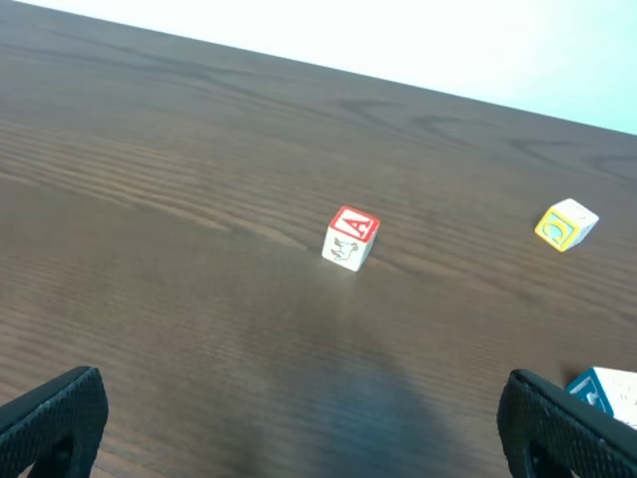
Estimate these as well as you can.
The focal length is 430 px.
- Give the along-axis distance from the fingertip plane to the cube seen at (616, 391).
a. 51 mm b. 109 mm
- b. 109 mm
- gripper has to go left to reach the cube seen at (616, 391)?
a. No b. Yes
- a. No
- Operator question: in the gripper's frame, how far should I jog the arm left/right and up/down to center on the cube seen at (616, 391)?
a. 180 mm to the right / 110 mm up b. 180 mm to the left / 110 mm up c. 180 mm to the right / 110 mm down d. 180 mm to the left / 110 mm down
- c. 180 mm to the right / 110 mm down
